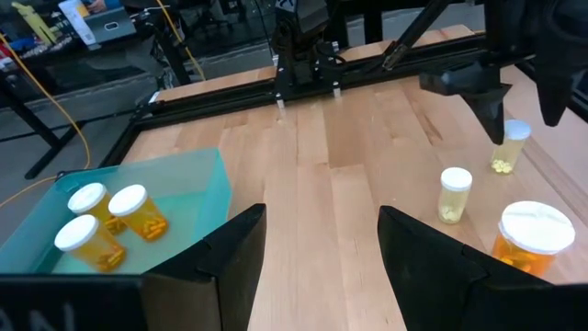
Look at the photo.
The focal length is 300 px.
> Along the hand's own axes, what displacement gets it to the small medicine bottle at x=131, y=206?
Go 20.8 centimeters left, 10.7 centimeters down and 21.9 centimeters forward.
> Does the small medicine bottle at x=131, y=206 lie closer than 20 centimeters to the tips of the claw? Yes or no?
No
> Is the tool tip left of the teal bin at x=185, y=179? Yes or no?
No
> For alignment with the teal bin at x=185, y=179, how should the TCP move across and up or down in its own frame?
The sideways and vertical offset from the gripper's axis to the teal bin at x=185, y=179 is 17.4 centimeters left and 10.7 centimeters down.
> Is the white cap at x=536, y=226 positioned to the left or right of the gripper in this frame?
Pretty sure it's right.
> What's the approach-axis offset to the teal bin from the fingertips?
Still 30.3 centimeters.
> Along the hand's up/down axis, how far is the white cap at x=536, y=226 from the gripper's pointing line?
6.4 centimeters down relative to the gripper axis.
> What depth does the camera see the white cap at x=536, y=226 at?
Around 22.6 centimeters.
